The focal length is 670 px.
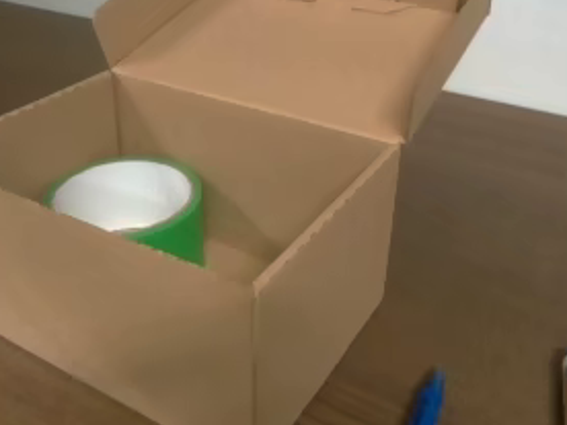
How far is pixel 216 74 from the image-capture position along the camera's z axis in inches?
15.34

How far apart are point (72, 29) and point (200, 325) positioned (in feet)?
2.044

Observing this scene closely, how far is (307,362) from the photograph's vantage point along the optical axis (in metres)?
0.302

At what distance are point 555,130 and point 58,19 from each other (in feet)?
1.959

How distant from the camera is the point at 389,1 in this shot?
42.3 centimetres

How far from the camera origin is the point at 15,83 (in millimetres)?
641

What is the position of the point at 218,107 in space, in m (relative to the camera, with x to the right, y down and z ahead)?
(-0.037, -0.060, 0.375)

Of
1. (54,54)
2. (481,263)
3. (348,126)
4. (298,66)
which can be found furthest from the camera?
(54,54)

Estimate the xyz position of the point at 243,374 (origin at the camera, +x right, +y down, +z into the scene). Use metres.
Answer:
(-0.015, 0.061, 0.258)

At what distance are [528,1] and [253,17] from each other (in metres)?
0.266

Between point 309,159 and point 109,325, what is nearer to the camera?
point 109,325

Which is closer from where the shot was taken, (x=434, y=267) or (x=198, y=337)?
(x=198, y=337)

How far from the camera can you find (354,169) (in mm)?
347

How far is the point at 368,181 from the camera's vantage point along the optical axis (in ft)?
0.975

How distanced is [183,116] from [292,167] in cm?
7.6

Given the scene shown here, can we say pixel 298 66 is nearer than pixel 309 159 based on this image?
No

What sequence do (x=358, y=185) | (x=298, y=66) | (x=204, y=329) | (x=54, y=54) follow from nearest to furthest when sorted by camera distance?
1. (x=204, y=329)
2. (x=358, y=185)
3. (x=298, y=66)
4. (x=54, y=54)

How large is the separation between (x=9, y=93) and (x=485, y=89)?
45.0cm

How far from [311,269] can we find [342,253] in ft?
0.091

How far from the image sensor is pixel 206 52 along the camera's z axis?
409 mm

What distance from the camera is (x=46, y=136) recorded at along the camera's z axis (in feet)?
1.214

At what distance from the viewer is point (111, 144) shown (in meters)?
0.416

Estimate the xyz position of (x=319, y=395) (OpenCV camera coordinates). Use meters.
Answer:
(0.017, 0.086, 0.327)
